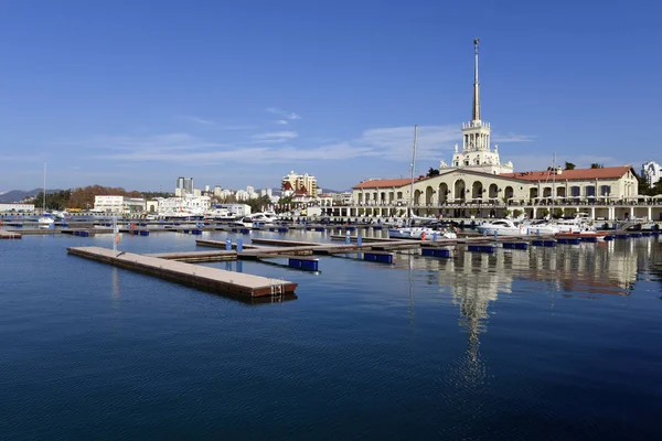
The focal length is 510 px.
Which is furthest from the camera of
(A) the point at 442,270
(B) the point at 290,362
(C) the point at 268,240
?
(C) the point at 268,240

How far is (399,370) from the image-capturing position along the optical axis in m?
14.7

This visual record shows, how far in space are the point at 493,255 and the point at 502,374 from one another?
37.7 meters

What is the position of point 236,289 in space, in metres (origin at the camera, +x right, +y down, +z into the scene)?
(-4.71, 3.44, 25.61)

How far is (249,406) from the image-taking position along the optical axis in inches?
478

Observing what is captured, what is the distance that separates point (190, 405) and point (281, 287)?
13.6 metres

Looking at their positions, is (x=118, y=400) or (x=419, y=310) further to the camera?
(x=419, y=310)

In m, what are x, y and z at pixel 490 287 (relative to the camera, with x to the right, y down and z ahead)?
(9.26, 3.88, 29.78)

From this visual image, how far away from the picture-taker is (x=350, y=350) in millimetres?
16578

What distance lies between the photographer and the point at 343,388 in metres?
13.3

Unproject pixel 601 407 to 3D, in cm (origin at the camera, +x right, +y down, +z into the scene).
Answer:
(648, 448, 1227)

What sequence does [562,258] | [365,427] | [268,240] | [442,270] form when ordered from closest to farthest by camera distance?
[365,427], [442,270], [562,258], [268,240]

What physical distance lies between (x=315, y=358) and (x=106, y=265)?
90.9 feet

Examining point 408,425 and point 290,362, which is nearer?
point 408,425

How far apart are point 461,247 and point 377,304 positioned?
35.4 metres

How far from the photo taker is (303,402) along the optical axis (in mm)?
12391

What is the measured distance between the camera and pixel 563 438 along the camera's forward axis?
424 inches

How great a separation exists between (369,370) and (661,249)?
184ft

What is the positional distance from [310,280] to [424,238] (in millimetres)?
28662

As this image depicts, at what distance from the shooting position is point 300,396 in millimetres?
12750

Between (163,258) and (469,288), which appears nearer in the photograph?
(469,288)

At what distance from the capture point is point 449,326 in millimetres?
19828

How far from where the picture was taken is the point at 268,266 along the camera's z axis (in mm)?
40000
